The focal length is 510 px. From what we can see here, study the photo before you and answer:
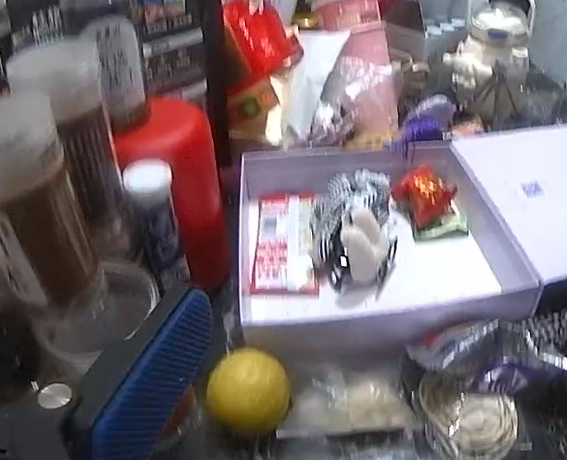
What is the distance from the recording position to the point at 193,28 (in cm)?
43.1

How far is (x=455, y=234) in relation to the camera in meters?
0.472

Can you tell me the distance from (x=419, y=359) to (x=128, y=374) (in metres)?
0.267

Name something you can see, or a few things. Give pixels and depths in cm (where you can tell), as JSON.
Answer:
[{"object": "yellow ball", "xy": [248, 390], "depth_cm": 30.9}, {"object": "red canister", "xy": [181, 186]}]

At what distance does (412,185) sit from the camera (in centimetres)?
48.5

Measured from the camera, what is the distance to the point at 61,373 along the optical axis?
279 mm

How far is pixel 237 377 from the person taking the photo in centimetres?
31.3

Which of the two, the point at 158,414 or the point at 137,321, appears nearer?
the point at 158,414

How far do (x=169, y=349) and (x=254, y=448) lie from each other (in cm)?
25.7

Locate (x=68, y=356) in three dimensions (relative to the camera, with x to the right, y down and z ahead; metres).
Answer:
(-0.124, 0.074, 0.264)

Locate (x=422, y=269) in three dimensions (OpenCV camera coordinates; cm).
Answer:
(12.3, 3.7, 44.3)

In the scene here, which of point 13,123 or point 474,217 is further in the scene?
point 474,217

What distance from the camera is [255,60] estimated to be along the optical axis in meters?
0.483

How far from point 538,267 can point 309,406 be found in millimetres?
199

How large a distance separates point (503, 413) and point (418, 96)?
1.726 feet

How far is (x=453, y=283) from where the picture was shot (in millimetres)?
426

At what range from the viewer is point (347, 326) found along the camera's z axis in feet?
1.135

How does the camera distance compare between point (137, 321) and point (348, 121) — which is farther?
point (348, 121)
